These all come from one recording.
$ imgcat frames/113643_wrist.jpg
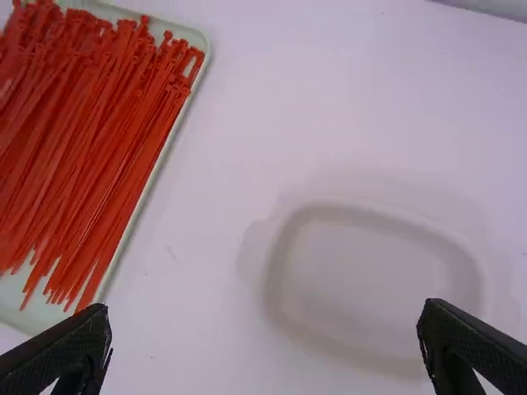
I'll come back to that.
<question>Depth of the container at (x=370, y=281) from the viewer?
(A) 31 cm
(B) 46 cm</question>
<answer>(A)</answer>
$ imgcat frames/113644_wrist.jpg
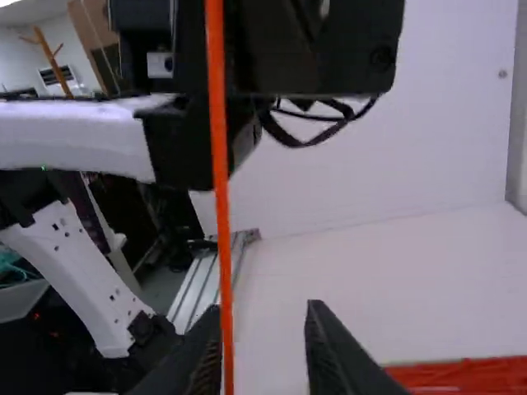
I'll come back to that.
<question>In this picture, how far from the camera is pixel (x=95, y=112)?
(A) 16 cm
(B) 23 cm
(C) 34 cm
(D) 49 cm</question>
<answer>(B)</answer>
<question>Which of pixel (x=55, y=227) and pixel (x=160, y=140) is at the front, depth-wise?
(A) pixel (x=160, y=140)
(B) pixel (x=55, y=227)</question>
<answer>(A)</answer>
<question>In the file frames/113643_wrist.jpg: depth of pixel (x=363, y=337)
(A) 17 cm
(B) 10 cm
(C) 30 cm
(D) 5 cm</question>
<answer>(C)</answer>
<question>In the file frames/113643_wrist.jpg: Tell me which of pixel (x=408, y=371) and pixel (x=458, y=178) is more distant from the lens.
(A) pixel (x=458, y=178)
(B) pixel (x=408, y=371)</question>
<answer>(A)</answer>
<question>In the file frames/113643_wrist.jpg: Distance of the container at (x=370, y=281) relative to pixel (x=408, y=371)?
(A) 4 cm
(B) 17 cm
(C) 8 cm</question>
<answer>(C)</answer>
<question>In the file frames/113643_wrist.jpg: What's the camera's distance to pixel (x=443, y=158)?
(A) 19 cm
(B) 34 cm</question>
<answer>(B)</answer>
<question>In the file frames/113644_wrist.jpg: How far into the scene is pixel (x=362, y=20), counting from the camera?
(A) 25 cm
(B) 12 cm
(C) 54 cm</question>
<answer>(B)</answer>
